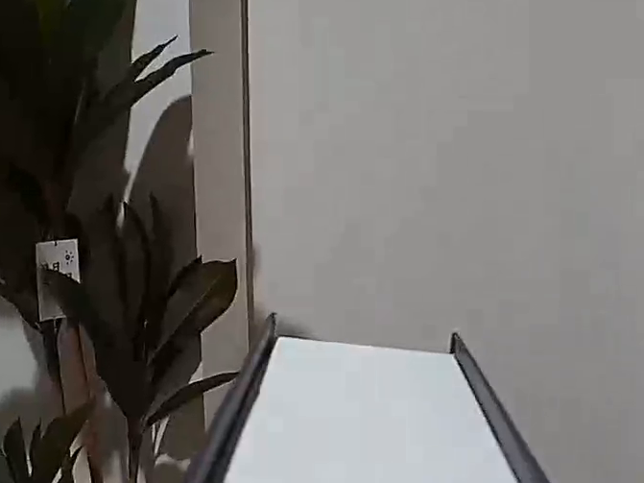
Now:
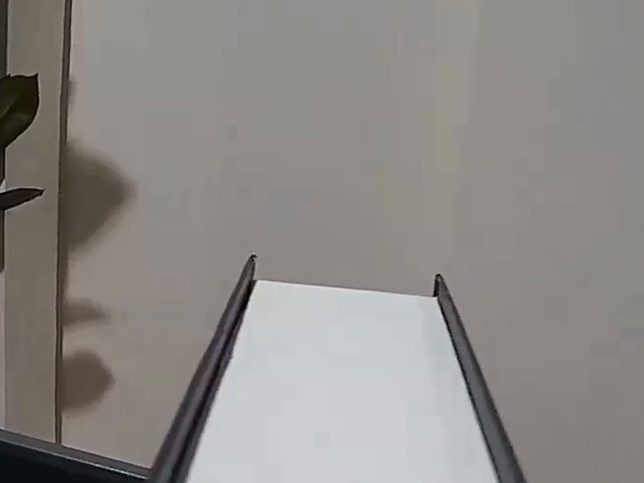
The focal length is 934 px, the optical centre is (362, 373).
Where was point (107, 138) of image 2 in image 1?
[297, 306]
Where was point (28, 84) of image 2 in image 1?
[225, 271]
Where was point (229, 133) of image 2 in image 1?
[425, 289]
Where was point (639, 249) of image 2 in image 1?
out of view
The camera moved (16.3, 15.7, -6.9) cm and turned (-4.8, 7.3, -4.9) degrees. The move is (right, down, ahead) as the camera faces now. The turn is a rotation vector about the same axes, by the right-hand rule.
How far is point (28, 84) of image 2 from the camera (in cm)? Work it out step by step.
Same point in image 1: (225, 271)
Lens distortion: too large to triangulate
Depth by eye ≈ 148.3 cm
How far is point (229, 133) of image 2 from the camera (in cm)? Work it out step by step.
Same point in image 1: (425, 289)
Lens distortion: small
Without the rotation = (425, 289) rotated by (4.8, -7.3, 4.9) degrees = (316, 210)
Parallax in x = 316 − 229 = 87 px
Pixels from centre = 316 − 362 = -46 px
Depth = (focal length × move right − pixels from centre × move ahead) / parallax = (934 × 16.3 − (-46) × (-6.9)) / 87 = (15224.2 − 317.4) / 87 = 14906.8 / 87 = 171.3 cm
